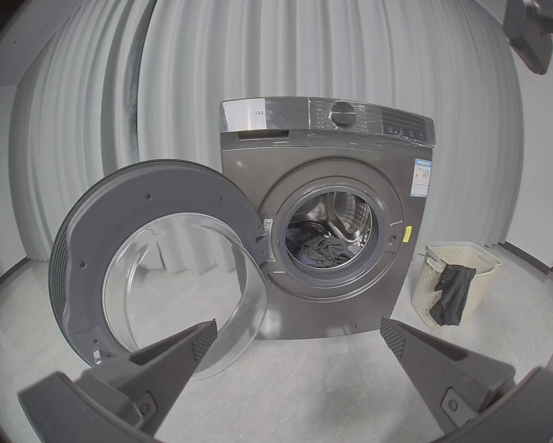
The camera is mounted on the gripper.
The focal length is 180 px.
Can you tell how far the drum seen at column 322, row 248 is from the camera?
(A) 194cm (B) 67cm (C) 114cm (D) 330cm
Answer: B
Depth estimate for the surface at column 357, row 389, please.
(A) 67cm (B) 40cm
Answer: B
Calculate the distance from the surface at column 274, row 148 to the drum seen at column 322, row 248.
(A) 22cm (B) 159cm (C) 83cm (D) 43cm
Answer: D
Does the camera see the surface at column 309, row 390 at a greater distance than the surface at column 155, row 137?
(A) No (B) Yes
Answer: A
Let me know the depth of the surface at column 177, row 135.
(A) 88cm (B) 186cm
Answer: A
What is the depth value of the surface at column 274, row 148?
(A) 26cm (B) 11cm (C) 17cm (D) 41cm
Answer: D
